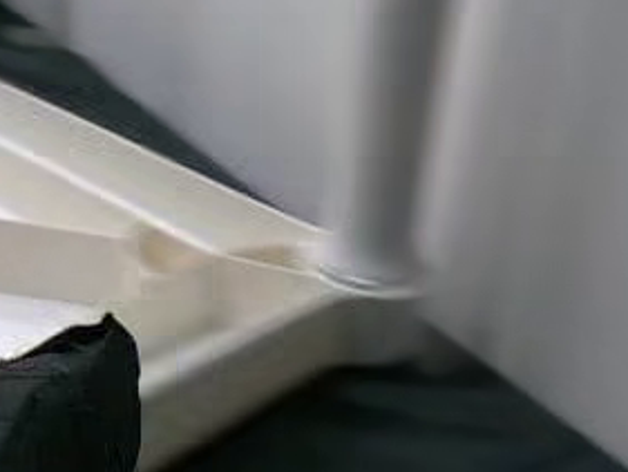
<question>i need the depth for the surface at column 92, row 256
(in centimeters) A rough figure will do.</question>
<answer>About 38 centimetres.</answer>
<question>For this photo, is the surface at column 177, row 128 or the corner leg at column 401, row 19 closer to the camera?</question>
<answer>The corner leg at column 401, row 19.</answer>
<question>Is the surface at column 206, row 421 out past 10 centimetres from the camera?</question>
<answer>Yes.</answer>
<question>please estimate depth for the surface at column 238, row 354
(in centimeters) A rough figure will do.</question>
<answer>About 32 centimetres.</answer>
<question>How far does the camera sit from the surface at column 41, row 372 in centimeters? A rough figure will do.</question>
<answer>About 9 centimetres.</answer>
